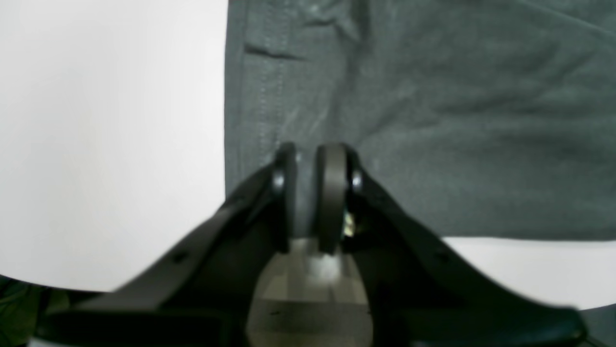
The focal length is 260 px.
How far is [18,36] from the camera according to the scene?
12.8cm

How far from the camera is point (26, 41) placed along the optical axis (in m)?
0.129

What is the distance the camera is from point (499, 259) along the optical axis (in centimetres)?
18.3
